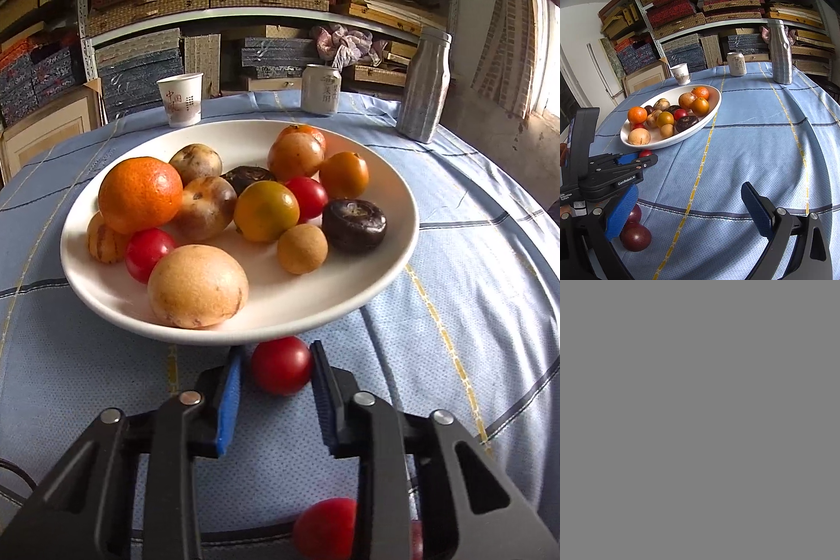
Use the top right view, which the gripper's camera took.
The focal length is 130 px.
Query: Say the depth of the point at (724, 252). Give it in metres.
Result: Roughly 0.100 metres.
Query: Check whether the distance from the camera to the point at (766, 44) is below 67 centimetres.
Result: Nope.
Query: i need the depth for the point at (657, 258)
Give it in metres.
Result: Roughly 0.103 metres.
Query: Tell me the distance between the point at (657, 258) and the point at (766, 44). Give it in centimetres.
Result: Roughly 148.4 centimetres.
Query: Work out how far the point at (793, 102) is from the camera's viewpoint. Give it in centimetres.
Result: Roughly 24.3 centimetres.
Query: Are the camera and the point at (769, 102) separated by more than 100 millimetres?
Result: Yep.
